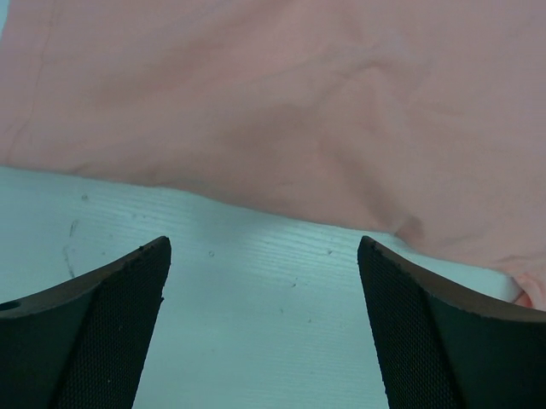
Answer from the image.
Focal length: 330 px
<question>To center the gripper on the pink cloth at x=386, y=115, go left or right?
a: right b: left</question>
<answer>a</answer>
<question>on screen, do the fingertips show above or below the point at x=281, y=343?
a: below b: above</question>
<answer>b</answer>
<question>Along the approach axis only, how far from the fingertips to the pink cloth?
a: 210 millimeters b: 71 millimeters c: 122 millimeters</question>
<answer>c</answer>
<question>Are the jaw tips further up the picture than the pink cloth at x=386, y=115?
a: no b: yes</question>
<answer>a</answer>
